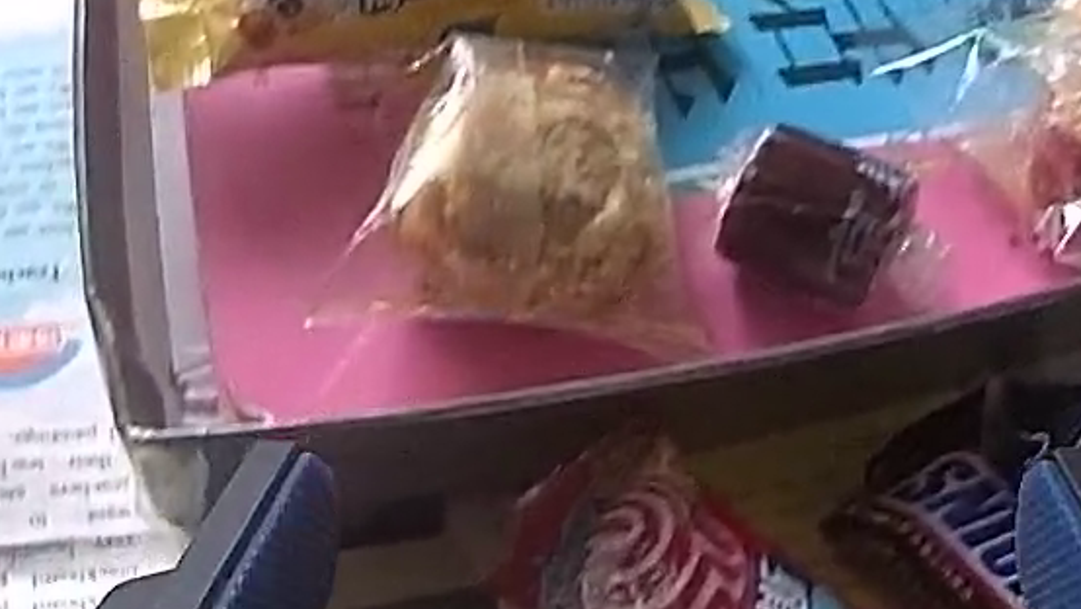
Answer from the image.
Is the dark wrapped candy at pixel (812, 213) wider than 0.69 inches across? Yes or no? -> Yes
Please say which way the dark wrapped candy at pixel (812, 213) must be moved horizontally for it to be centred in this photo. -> Left
